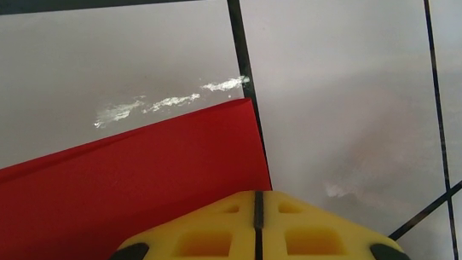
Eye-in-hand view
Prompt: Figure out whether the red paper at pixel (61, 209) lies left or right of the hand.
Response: Left.

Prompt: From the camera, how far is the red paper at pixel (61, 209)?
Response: Around 70mm.

